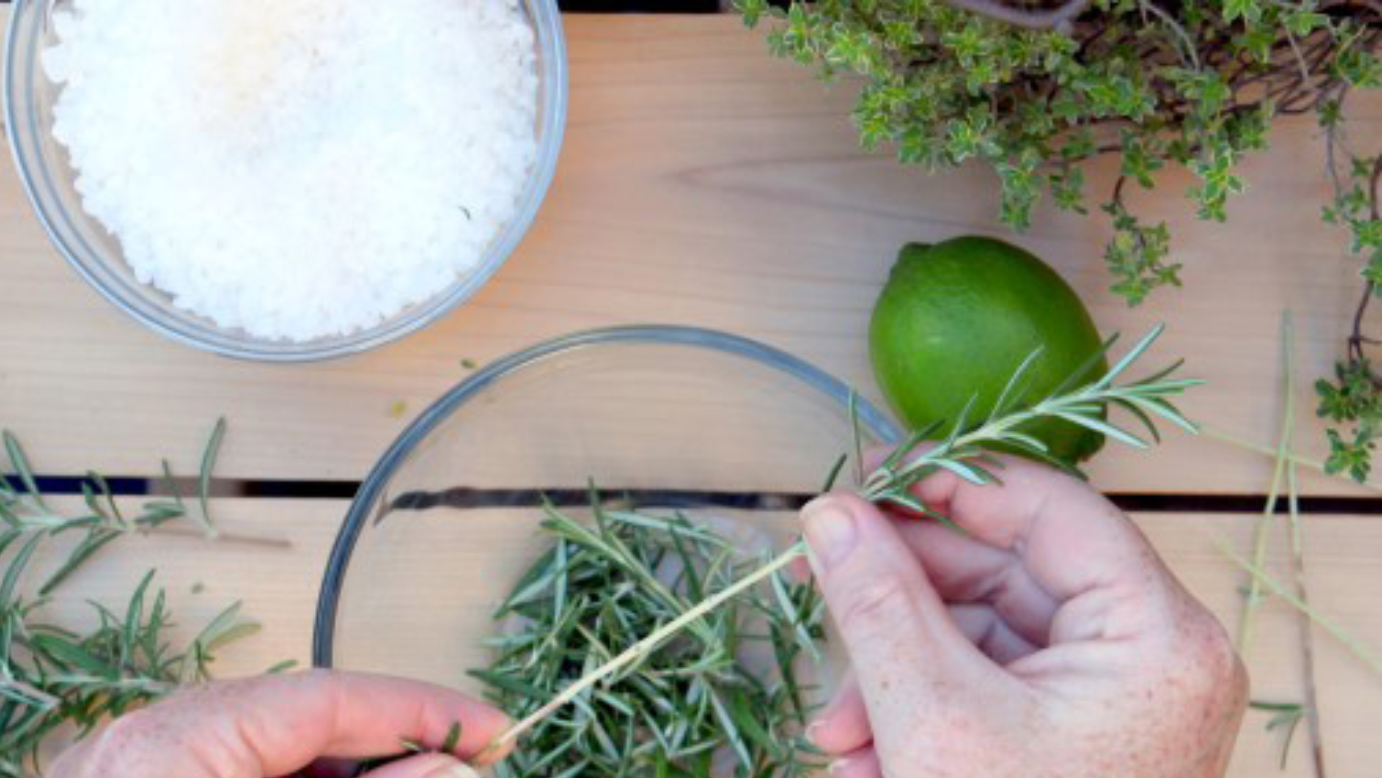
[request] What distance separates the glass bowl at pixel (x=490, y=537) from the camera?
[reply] 58.7 cm.
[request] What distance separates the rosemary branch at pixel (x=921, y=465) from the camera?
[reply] 50.4 cm.
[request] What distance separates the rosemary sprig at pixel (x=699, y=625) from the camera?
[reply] 52.8 cm.
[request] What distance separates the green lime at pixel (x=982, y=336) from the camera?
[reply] 53.8 cm.
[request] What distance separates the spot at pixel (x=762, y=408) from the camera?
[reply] 58.6 cm.
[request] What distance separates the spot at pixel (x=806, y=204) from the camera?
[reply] 59.5 cm.
